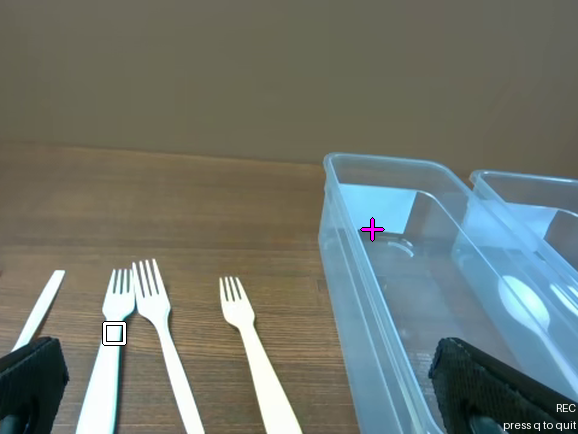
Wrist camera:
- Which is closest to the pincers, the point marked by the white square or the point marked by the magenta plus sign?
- The point marked by the white square.
